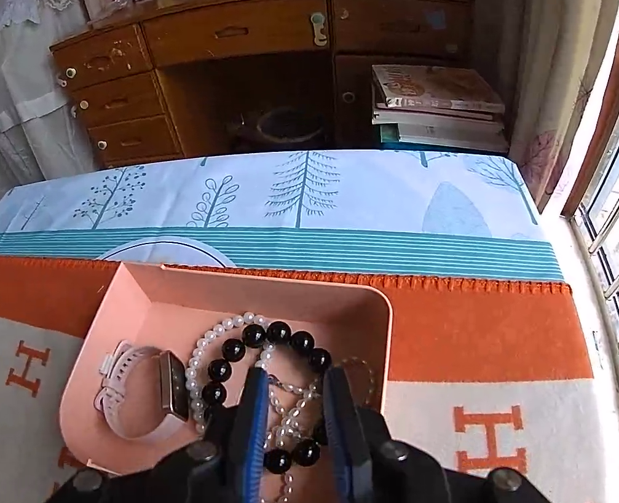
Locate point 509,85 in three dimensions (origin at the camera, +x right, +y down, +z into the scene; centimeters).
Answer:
(42.7, -36.1, 66.4)

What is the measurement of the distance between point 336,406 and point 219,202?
10.76 inches

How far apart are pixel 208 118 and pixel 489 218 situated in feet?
3.744

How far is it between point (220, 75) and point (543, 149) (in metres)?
1.080

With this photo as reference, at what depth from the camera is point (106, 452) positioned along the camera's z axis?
17.9 cm

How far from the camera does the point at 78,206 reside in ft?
1.206

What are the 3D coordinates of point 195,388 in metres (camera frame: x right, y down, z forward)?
(-0.070, 0.084, 0.213)

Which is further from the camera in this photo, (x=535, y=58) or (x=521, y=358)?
(x=535, y=58)

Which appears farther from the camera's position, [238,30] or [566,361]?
[238,30]

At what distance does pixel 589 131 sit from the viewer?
445 millimetres

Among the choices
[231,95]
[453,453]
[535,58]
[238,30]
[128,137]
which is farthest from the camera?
[231,95]

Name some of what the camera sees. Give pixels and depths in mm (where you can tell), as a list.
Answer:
- pink smartwatch (146, 392): 219 mm
- pink tray (146, 312): 261 mm
- black bead bracelet (269, 334)
- white pearl bracelet (226, 328)

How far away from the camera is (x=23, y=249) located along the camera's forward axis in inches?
13.11

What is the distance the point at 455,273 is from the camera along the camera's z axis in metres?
0.266

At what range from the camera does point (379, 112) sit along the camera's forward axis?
0.690 m

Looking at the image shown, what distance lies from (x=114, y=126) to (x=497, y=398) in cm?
126.6

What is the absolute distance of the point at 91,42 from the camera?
2.728 feet

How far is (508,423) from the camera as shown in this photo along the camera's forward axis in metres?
0.189
